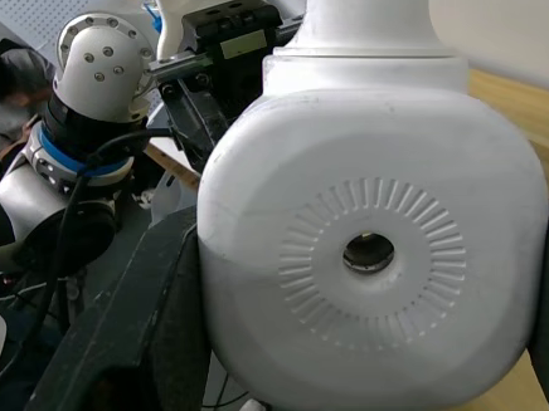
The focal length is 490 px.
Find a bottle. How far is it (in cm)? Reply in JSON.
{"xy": [373, 202], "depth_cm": 7.7}
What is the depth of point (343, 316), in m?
0.080
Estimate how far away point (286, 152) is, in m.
0.074
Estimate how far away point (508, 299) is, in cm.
8.0
